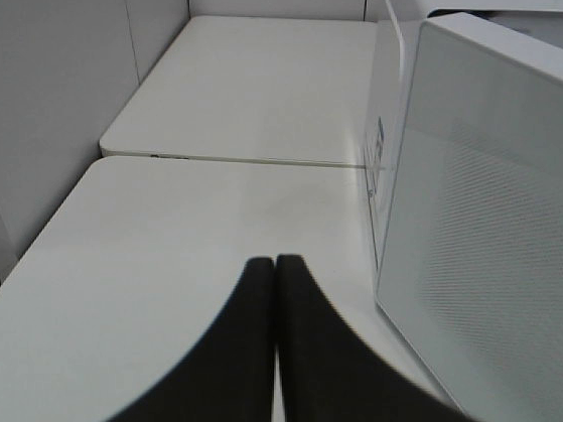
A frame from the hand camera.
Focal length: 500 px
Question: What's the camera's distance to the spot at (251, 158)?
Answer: 64.2 centimetres

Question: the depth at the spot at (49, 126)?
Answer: 55.0 centimetres

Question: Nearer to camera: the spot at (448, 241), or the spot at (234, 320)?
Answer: the spot at (234, 320)

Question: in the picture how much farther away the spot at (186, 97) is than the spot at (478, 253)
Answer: 49.0 centimetres

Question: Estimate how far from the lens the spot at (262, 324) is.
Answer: 8.9 centimetres

